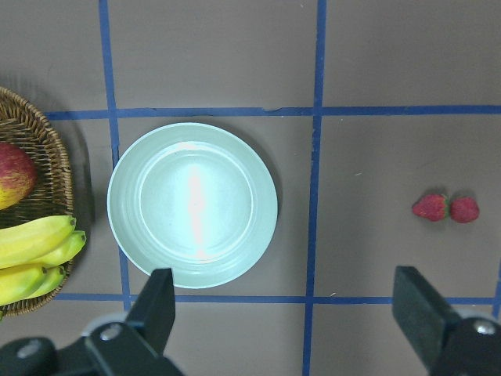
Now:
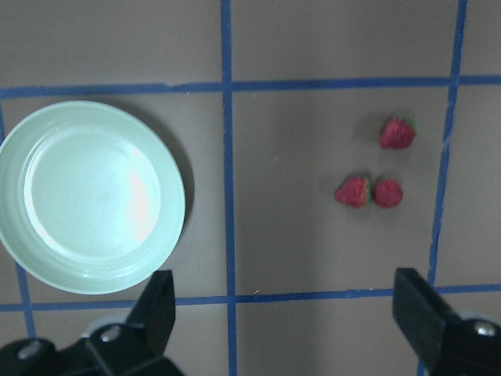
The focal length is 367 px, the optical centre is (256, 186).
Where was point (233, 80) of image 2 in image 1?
[323, 105]
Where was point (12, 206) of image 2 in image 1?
[125, 210]
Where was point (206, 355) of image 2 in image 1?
[282, 349]
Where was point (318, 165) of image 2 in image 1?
[398, 181]
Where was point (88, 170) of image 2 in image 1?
[191, 180]
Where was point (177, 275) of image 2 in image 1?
[261, 275]
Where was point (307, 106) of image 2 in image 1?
[390, 127]
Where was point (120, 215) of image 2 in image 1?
[216, 220]
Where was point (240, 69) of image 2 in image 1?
[330, 96]
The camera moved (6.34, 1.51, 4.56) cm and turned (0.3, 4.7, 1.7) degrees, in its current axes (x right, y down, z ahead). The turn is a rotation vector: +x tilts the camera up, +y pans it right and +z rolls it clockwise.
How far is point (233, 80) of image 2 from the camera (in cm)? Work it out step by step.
Same point in image 1: (323, 105)
Lens distortion: small
Without the rotation = (323, 105) rotated by (-0.3, -4.7, -1.7) degrees = (290, 106)
Disparity in x = 290 − 233 = 57 px
Pixels from centre = 290 − 256 = 34 px
Depth = (focal length × move right − pixels from centre × move ahead) ÷ disparity = (367 × 6.34 − 34 × 4.56) ÷ 57 = (2326.78 − 155.04) ÷ 57 = 2171.74 ÷ 57 = 38.1 cm
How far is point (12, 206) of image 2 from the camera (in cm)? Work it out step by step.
Same point in image 1: (125, 210)
Lens distortion: small
Without the rotation = (125, 210) rotated by (-0.3, -4.7, -1.7) degrees = (91, 217)
Disparity in x = 91 − 12 = 79 px
Pixels from centre = 91 − 256 = -165 px
Depth = (focal length × move right − pixels from centre × move ahead) ÷ disparity = (367 × 6.34 − (-165) × 4.56) ÷ 79 = (2326.78 − (-752.4)) ÷ 79 = 3079.18 ÷ 79 = 39.0 cm
